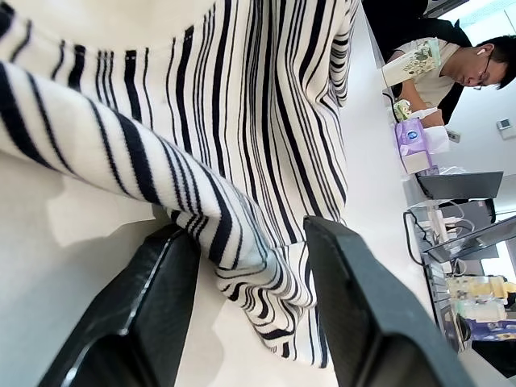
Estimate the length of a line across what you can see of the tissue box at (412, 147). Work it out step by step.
Actual size ≈ 15.2 cm
Edge pixels: (405, 121), (420, 171)
Size in pixels = √((420 - 405)² + (171 - 121)²) = 52 px
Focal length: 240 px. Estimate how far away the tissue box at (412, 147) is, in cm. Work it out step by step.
Distance from the camera = focal length · actual size / size in pixels = 240 · 15.2 / 52 = 70.2 cm
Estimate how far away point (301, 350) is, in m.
0.14
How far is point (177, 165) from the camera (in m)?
0.07
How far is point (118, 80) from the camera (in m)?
0.08
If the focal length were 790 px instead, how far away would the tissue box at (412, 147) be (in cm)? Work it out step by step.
Distance from the camera = focal length · actual size / size in pixels = 790 · 15.2 / 52 = 230.9 cm
